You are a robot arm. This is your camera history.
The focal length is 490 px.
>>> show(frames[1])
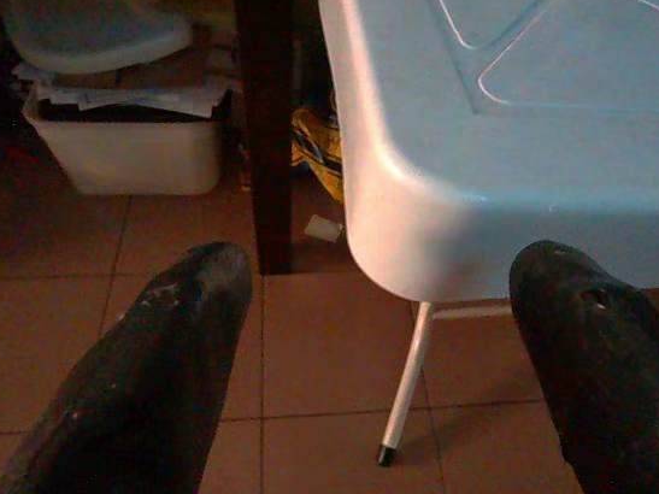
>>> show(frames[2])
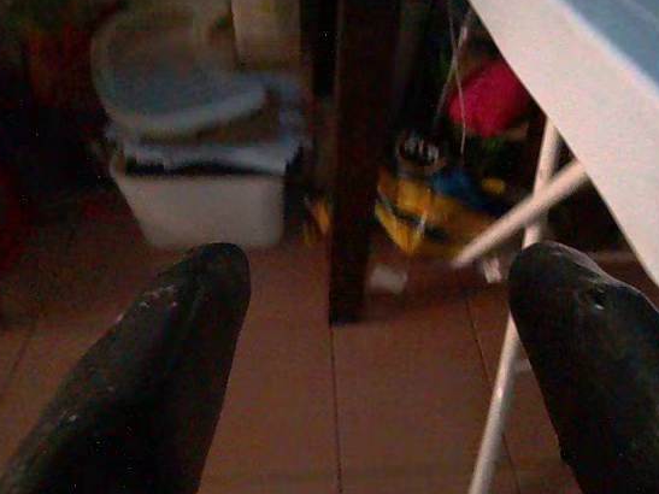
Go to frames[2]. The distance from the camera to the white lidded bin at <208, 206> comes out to 91.9 centimeters.
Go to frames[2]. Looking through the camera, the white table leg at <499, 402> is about 68.9 centimeters away.
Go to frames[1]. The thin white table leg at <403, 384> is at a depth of 73.8 centimeters.
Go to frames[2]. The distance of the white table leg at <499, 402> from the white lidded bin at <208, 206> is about 59.6 centimeters.
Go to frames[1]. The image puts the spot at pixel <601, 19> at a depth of 15.8 centimeters.
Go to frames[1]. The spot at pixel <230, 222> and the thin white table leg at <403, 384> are 42.7 centimeters apart.
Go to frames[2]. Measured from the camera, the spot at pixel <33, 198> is 99.2 centimeters away.
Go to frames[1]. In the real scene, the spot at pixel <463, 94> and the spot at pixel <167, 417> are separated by 11.0 centimeters, point to point.
